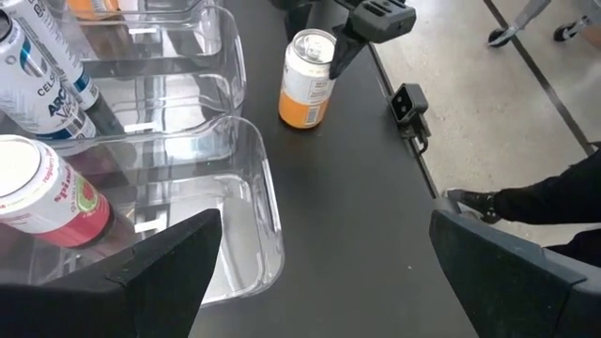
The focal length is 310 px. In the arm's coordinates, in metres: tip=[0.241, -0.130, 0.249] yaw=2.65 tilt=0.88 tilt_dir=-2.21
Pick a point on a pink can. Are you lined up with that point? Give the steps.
Pink can: at (42, 196)
Spot straight below the gripper: (272, 304)
Offset right in the image: about -0.188 m
Offset up in the image: about 0.059 m
Image right, in the arm's axes = (cos(yaw), sin(yaw)) = (cos(2.65), sin(2.65)) = (-0.882, 0.472)
Image up, in the arm's axes = (-sin(yaw), cos(yaw)) = (-0.472, -0.882)
Move = offset right * image right + offset up * image up = -0.188 * (-0.882, 0.472) + 0.059 * (-0.472, -0.882) = (0.138, -0.141) m
New position = tip + move = (0.241, -0.130) + (0.138, -0.141) = (0.379, -0.271) m
Distance to move = sqrt(0.138^2 + (-0.141)^2) = 0.197 m
Lined up (within 0.02 m)? 0.197 >= 0.02, so no
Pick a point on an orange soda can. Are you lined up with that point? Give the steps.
Orange soda can: at (305, 80)
Spot straight below the gripper: (272, 304)
Offset right in the image: about 0.017 m
Offset up in the image: about 0.223 m
Image right, in the arm's axes = (cos(yaw), sin(yaw)) = (cos(2.65), sin(2.65)) = (-0.882, 0.472)
Image up, in the arm's axes = (-sin(yaw), cos(yaw)) = (-0.472, -0.882)
Move = offset right * image right + offset up * image up = 0.017 * (-0.882, 0.472) + 0.223 * (-0.472, -0.882) = (-0.120, -0.189) m
New position = tip + move = (0.241, -0.130) + (-0.120, -0.189) = (0.121, -0.319) m
Distance to move = sqrt((-0.120)^2 + (-0.189)^2) = 0.224 m
Lined up (within 0.02 m)? 0.224 >= 0.02, so no
